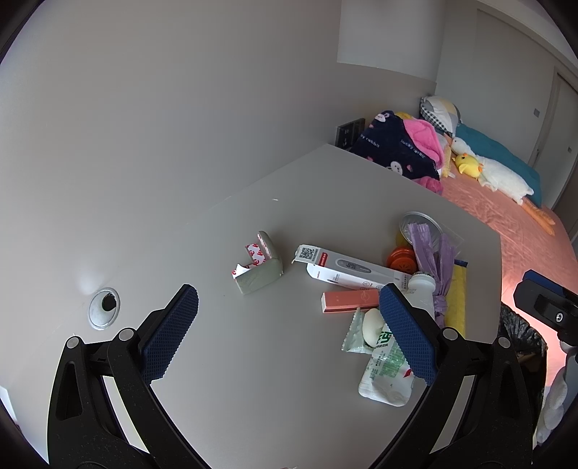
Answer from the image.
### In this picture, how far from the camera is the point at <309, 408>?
Looks like 0.161 m.

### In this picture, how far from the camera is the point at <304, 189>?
Looks like 0.394 m.

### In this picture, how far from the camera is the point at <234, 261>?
Looks like 0.280 m.

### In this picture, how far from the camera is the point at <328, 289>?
Looks like 0.257 m.

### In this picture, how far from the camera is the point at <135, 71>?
Looks like 0.145 m.

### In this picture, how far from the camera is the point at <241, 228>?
Looks like 0.320 m.

